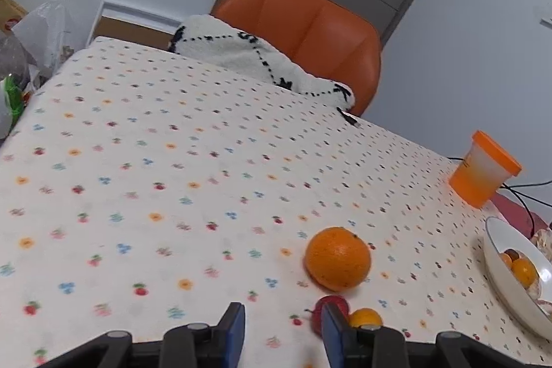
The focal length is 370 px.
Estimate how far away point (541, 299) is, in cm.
40.6
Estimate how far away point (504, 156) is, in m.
0.492
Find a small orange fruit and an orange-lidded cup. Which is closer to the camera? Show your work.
Small orange fruit: pixel (336, 260), depth: about 22.2 cm
Orange-lidded cup: pixel (486, 165), depth: about 51.6 cm
Comparison: 22.2 < 51.6
Answer: small orange fruit
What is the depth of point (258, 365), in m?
0.171
